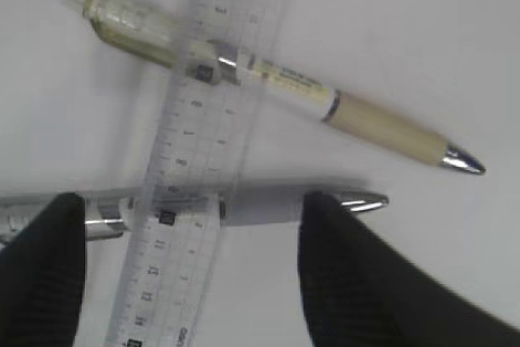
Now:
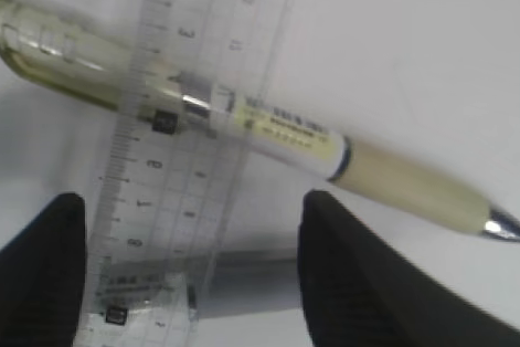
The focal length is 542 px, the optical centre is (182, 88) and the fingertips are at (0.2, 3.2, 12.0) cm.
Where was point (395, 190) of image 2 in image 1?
[373, 129]
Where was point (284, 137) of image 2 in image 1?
[290, 86]
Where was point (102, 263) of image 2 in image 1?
[158, 176]
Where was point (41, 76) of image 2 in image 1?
[121, 43]
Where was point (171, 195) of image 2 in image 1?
[208, 127]
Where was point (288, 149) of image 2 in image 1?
[293, 95]
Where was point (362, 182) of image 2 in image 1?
[347, 121]
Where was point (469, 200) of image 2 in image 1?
[432, 139]
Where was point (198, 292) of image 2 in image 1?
[227, 204]
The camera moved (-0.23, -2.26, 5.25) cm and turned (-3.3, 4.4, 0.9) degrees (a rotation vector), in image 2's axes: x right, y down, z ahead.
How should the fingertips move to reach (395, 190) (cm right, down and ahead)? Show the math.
In image 1: (373, 129)
Lens distortion: small
Without the rotation = (373, 129) rotated by (3.3, -4.4, -0.9) degrees = (327, 94)
Shift in y = 94 - 190 = -96 px
Pixels from centre = 94 - 88 = 6 px
Depth = (focal length · move down - pixels from centre · move ahead) / shift = (542 · (-2.26) - 6 · 5.25) / (-96) = (-1224.92 - 31.5) / (-96) = -1256.42 / (-96) = 13.1 cm
Right of the camera = (x - centre x) · depth / focal length = (395 - 182) · 13.1 / 542 = 5.1 cm
Down from the camera = (y - centre y) · depth / focal length = (190 - 88) · 13.1 / 542 = 2.5 cm
From the fingertips = (right, down, depth) - fingertips = (5.1, 2.5, 13.1) - (0.2, 3.2, 12.0) = (4.9, -0.7, 1.1) cm
Is that point where the fingertips would close? maybe
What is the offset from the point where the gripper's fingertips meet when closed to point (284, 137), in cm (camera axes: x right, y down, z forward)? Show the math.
In image 1: (290, 86)
Lens distortion: small
Without the rotation = (290, 86) rotated by (3.3, -4.4, -0.9) degrees = (247, 54)
Shift in y = 54 - 137 = -83 px
Pixels from centre = 54 - 88 = -34 px
Depth = (focal length · move down - pixels from centre · move ahead) / shift = (542 · (-2.26) - (-34) · 5.25) / (-83) = (-1224.92 - (-178.5)) / (-83) = -1046.42 / (-83) = 12.6 cm
Right of the camera = (x - centre x) · depth / focal length = (284 - 182) · 12.6 / 542 = 2.4 cm
Down from the camera = (y - centre y) · depth / focal length = (137 - 88) · 12.6 / 542 = 1.1 cm
From the fingertips = (right, down, depth) - fingertips = (2.4, 1.1, 12.6) - (0.2, 3.2, 12.0) = (2.2, -2.1, 0.6) cm
Is that point where the fingertips would close? maybe
